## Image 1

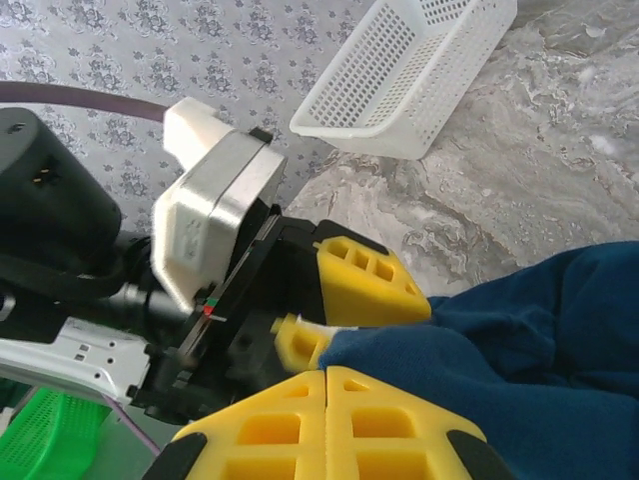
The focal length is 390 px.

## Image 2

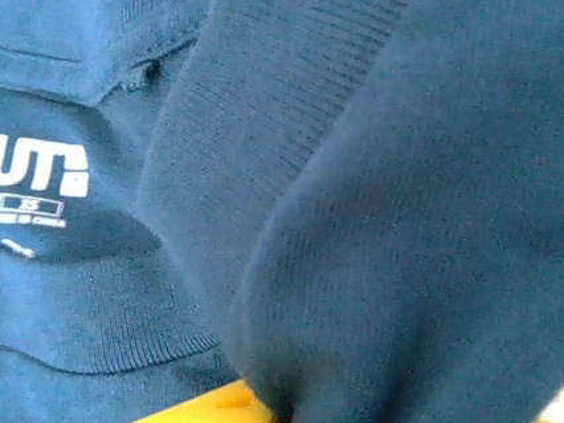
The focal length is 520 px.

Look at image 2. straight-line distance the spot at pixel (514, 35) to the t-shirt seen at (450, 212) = 2.1 cm
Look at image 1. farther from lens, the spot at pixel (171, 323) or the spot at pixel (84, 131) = the spot at pixel (84, 131)
